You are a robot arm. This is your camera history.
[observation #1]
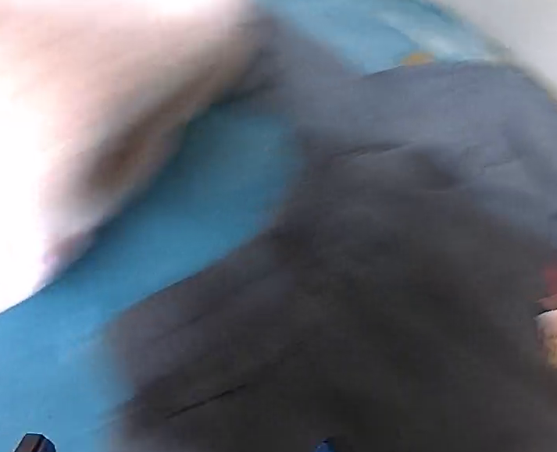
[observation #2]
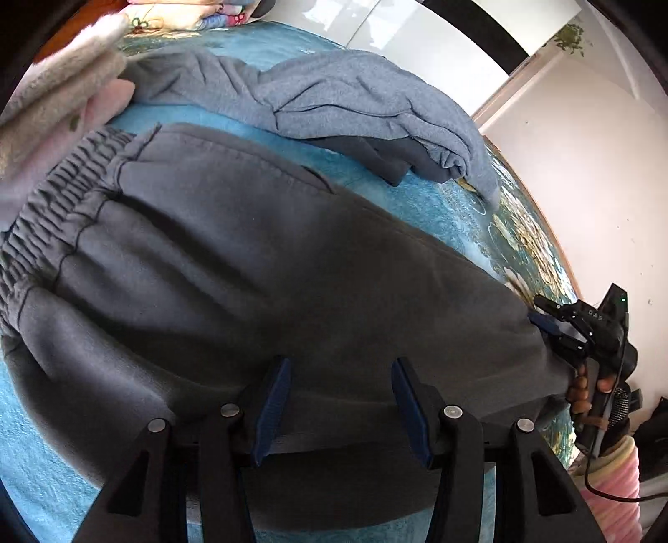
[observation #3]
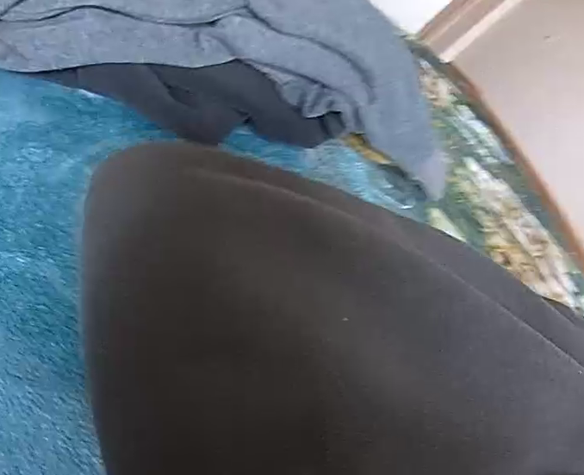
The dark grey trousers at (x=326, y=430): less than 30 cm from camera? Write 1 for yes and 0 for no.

1

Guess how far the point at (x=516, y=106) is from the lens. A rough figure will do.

About 285 cm.

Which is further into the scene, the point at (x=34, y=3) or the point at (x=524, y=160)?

The point at (x=524, y=160).

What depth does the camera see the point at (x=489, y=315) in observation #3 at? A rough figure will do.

About 16 cm.

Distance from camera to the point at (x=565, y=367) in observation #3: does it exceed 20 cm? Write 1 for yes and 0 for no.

0

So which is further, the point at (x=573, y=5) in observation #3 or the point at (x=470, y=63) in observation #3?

The point at (x=470, y=63) in observation #3.

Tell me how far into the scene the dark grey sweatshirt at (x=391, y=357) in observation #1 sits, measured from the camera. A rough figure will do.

About 24 cm.

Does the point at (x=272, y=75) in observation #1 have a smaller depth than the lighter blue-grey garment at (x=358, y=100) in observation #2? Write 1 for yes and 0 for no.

0

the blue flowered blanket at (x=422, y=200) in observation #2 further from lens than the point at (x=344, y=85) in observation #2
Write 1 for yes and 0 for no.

1

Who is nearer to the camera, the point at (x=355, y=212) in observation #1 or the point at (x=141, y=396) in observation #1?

The point at (x=141, y=396) in observation #1.

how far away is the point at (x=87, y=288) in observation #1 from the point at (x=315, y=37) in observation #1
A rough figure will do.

About 49 cm.

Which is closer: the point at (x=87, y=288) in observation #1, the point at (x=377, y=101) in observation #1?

The point at (x=87, y=288) in observation #1.

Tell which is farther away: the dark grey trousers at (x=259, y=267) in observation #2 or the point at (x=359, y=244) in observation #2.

The point at (x=359, y=244) in observation #2.

